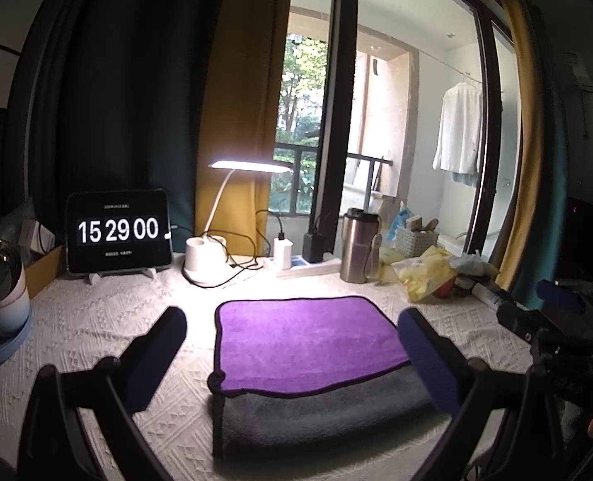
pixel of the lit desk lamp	(206, 257)
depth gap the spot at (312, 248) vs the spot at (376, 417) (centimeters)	38
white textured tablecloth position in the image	(97, 327)
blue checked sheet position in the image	not in the image
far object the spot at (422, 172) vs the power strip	spot at (422, 172)
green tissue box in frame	nope
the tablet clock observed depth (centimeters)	45
